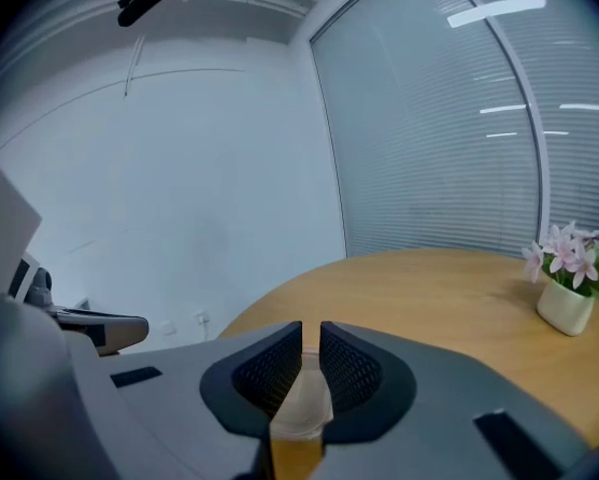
| pixel <384, 108>-pixel <261, 288> closer to camera | pixel <384, 108> |
| pixel <429, 235> depth (from camera) (millimeters) | 603 |
| dist pixel <261, 288> to pixel <257, 265> (millimeters) | 180 |
| pixel <257, 265> compared to pixel <367, 163>, nearer | pixel <367, 163> |
